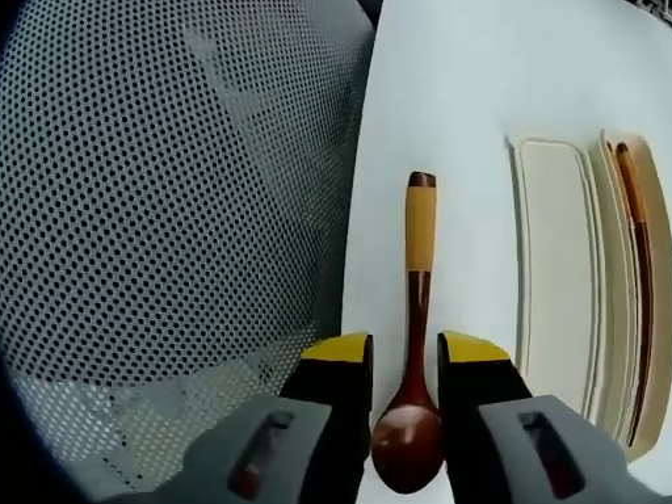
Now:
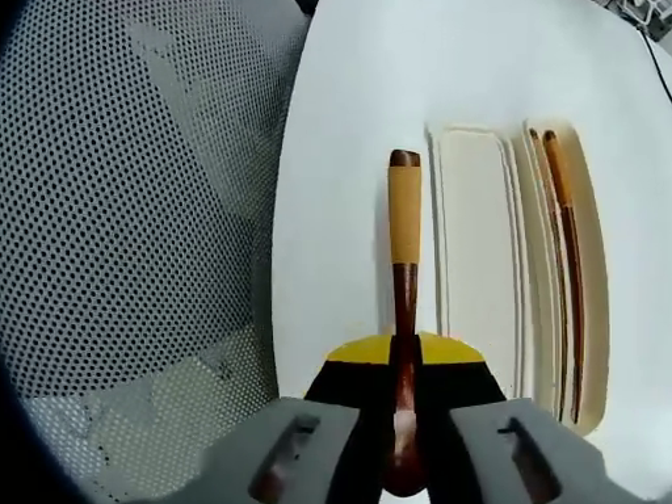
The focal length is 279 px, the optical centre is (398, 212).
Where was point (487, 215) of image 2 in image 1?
[567, 230]
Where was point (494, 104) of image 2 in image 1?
[567, 115]
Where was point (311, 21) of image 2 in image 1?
[376, 32]
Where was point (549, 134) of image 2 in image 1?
[621, 147]
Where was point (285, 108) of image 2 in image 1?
[355, 115]
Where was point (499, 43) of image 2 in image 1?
[565, 54]
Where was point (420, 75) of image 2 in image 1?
[494, 85]
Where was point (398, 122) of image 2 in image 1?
[477, 132]
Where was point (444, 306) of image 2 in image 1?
[523, 325]
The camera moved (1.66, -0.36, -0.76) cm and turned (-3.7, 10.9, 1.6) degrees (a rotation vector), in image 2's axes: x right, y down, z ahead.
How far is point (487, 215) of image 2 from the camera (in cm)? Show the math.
Match in image 1: (567, 230)
Lens distortion: too large to triangulate
Estimated depth ~ 17.3 cm
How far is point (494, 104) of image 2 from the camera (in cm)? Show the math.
Match in image 1: (567, 115)
Lens distortion: too large to triangulate
Estimated depth ~ 19.8 cm
